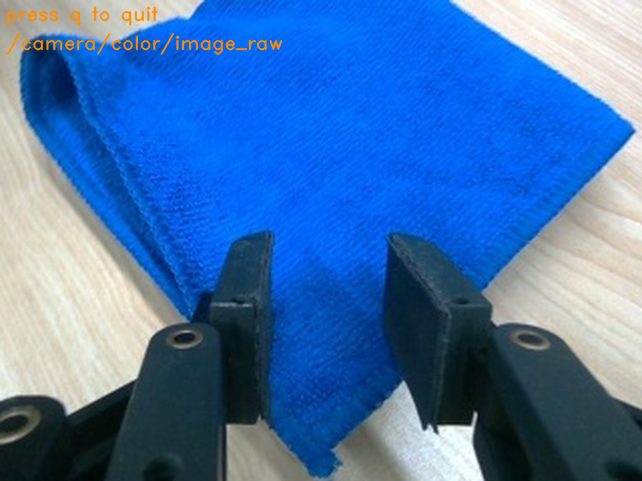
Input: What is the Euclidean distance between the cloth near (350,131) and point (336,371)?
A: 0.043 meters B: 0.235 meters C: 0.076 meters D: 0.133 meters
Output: C
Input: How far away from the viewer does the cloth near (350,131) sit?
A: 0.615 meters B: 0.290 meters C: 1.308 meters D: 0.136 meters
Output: D
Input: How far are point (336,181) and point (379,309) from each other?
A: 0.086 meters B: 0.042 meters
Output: B
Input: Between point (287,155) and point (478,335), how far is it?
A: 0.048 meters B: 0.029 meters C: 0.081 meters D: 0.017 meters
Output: C
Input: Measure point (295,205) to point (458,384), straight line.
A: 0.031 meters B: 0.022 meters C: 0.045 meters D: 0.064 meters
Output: D
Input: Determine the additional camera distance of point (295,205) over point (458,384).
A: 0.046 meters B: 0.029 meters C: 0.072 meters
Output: A
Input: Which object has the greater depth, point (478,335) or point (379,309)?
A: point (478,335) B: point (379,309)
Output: B
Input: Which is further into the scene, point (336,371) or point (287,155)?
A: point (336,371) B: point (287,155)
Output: B
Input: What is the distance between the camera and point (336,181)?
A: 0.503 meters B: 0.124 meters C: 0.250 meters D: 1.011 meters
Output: B
